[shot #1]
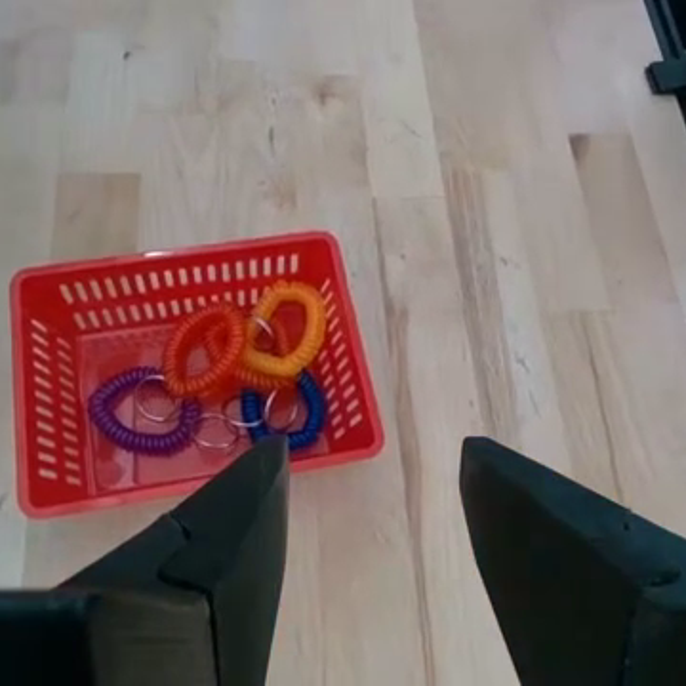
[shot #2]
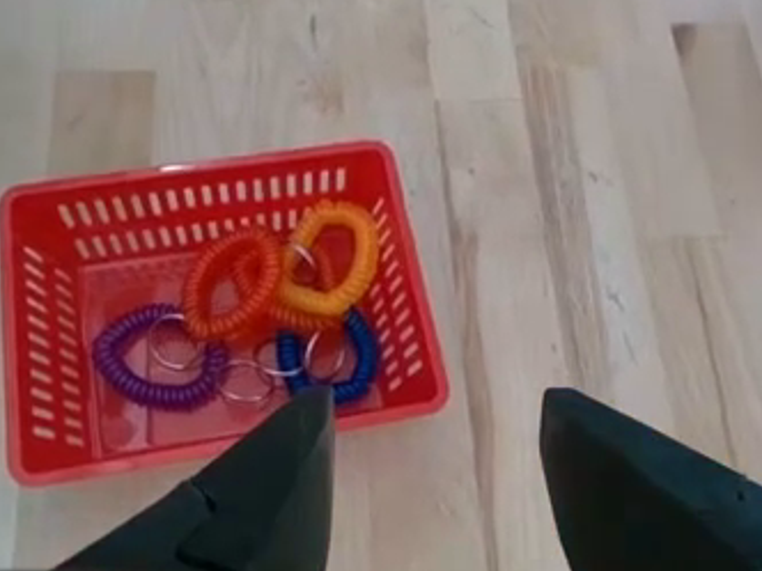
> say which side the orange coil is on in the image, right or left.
left
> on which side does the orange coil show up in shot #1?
left
